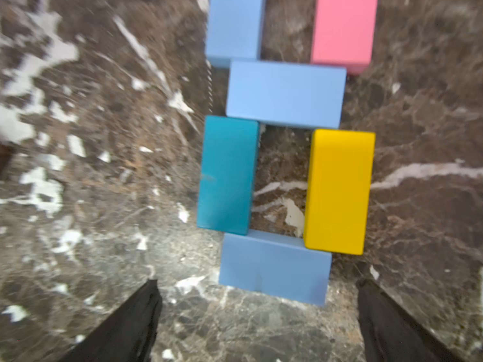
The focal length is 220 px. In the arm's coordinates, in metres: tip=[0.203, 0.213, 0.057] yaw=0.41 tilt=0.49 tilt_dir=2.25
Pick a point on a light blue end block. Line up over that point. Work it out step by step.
Light blue end block: at (274, 269)
Where the gripper would land: (265, 265)
Error right in the picture ≈ 0.005 m
Error up in the picture ≈ -0.002 m
Picture right, in the arm's axes = (cos(yaw), sin(yaw)) = (cos(0.41), sin(0.41)) = (0.917, 0.399)
Picture up, in the arm's axes = (-sin(yaw), cos(yaw)) = (-0.399, 0.917)
Move = error right × picture right + error up × picture up = 0.005 × (0.917, 0.399) + (-0.002) × (-0.399, 0.917) = (0.005, 0.000) m
Target = tip + move = (0.203, 0.213) + (0.005, 0.000) = (0.208, 0.213) m
Distance to move = √(0.005² + 0.000²) = 0.005 m
Lined up to begin with (within 0.02 m)? 0.005 < 0.02, so yes
